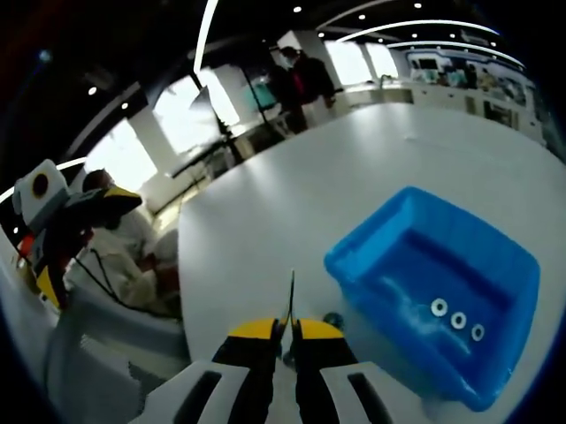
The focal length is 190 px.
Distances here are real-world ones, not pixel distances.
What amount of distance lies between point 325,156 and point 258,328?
0.42m

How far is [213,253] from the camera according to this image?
0.29 m

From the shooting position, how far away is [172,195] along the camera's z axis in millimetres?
3579

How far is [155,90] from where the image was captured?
56.7 centimetres

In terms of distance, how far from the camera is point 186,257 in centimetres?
31.6

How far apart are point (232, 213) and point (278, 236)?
0.16 metres

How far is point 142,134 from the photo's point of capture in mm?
2707

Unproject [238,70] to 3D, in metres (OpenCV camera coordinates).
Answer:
(-0.460, -1.534, 1.327)

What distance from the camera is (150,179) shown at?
125.87 inches

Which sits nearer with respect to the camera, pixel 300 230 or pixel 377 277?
pixel 377 277

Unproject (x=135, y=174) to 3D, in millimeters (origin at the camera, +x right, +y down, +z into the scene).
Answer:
(-3211, -1109, 2977)

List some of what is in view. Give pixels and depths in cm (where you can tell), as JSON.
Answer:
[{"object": "white table", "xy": [265, 203], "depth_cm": 35.3}, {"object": "blue container", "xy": [495, 265]}, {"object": "thin tweezers", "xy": [291, 296]}]

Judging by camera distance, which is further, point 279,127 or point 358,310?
point 279,127

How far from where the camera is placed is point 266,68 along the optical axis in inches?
51.38

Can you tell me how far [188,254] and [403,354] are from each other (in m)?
0.35

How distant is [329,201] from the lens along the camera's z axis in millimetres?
283

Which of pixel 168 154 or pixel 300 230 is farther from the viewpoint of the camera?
pixel 168 154

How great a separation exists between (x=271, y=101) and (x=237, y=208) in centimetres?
165.4
